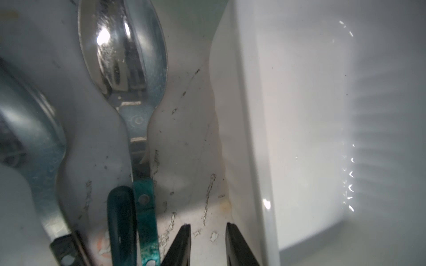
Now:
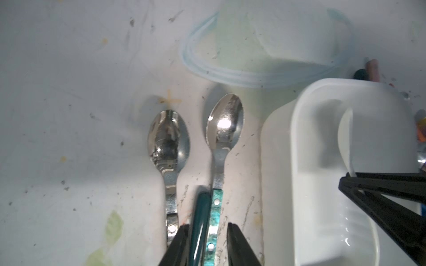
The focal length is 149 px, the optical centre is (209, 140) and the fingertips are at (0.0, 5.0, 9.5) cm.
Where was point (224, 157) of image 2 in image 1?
[144, 122]
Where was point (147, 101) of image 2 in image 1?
out of view
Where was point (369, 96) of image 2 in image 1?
out of view
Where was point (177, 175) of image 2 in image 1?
[64, 167]
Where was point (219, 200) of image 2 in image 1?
[148, 196]
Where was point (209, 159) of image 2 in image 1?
[120, 128]
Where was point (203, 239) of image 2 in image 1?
[134, 258]
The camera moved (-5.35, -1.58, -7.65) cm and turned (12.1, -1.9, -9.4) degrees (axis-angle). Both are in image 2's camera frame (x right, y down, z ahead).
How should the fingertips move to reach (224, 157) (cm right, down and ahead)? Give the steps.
Same point in image 1: (144, 122)
Lens distortion: small
Corrected for the turn = (144, 122) rotated by (-12.1, 1.9, 9.4) degrees = (152, 144)
Parallax in x = 152 - 224 = -72 px
Pixels from centre = 152 - 209 = -57 px
Depth = (focal length * move right - pixels from centre * move ahead) / parallax = (149 * (-5.35) - (-57) * (-7.65)) / (-72) = (-797.15 - 436.05) / (-72) = -1233.2 / (-72) = 17.1 cm
Right of the camera ~ 1.8 cm
Down from the camera ~ 1.8 cm
Offset = (right, down, depth) - fingertips = (1.8, 1.8, 17.1) - (0.0, 5.0, 9.5) = (1.8, -3.2, 7.6) cm
Between the fingers? no
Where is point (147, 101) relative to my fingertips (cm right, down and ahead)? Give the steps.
Same point in image 1: out of view, so can't triangulate
Depth ~ 16.0 cm
Right of the camera ~ -6.6 cm
Down from the camera ~ -3.9 cm
Offset = (right, down, depth) - fingertips = (-6.6, -3.9, 16.0) - (0.0, 5.0, 9.5) = (-6.6, -8.9, 6.5) cm
Between the fingers? no
